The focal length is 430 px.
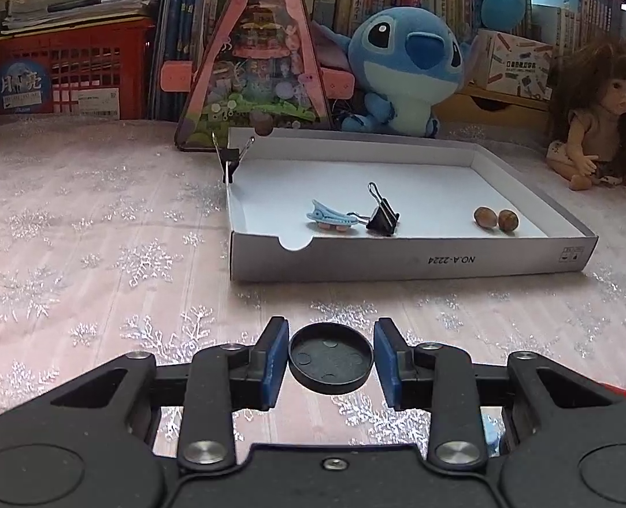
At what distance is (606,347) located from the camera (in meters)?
0.247

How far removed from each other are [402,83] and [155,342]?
15.49 inches

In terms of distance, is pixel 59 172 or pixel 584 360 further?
pixel 59 172

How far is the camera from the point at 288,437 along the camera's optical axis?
18.2 cm

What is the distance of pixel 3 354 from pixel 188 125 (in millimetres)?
334

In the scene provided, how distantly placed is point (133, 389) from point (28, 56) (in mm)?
576

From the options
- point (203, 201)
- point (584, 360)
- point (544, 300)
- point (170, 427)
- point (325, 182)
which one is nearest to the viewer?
point (170, 427)

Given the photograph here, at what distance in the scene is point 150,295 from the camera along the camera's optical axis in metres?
0.247

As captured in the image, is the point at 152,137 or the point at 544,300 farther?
the point at 152,137

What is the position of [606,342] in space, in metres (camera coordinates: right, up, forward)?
(0.206, -0.067, 0.251)

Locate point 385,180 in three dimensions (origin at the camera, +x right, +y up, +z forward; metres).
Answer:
(0.075, 0.076, 0.436)

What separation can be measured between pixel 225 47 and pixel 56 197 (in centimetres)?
23.1

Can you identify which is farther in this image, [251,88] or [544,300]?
[251,88]

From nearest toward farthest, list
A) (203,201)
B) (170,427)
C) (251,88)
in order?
(170,427), (203,201), (251,88)

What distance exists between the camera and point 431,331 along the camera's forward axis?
0.816 feet

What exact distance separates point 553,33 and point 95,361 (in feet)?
2.473

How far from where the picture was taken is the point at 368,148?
470 mm

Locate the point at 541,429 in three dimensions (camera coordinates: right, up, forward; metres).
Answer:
(0.039, -0.031, 0.062)

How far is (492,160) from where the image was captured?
1.524 feet

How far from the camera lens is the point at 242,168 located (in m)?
0.417

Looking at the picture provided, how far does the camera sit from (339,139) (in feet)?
1.512

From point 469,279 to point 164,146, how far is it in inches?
13.75

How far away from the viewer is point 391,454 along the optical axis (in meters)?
0.062
